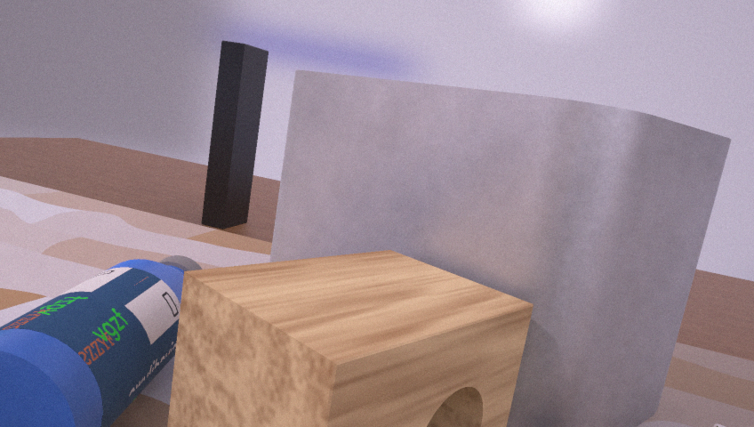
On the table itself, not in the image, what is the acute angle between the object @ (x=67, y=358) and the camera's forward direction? 0°
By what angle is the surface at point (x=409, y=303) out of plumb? 90°
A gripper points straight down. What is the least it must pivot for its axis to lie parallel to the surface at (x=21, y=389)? 0°
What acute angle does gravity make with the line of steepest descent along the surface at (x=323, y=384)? 0°
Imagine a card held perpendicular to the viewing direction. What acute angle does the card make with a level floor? 80°
